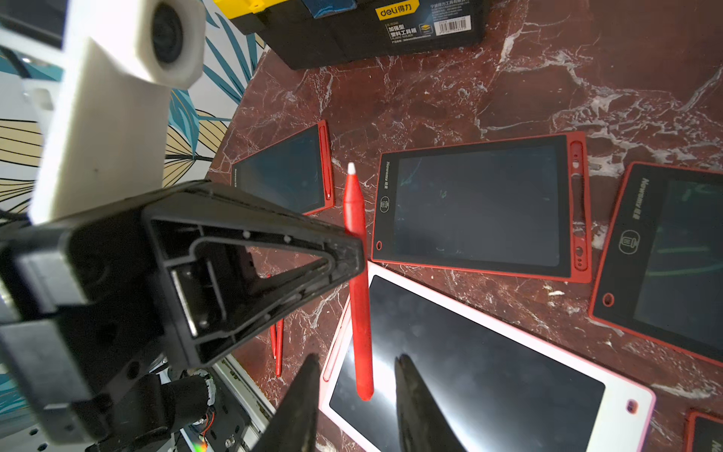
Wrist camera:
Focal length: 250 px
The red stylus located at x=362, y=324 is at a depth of 120 mm.
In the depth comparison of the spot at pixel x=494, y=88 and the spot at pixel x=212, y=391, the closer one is the spot at pixel x=494, y=88.
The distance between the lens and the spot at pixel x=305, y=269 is 125 mm.
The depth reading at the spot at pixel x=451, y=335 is 277 mm.
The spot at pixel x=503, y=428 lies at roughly 242 mm from the camera.
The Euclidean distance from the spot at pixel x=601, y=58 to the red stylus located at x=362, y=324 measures 361 mm.
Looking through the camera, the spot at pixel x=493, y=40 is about 323 mm away.
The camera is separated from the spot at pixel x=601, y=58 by 268 mm.
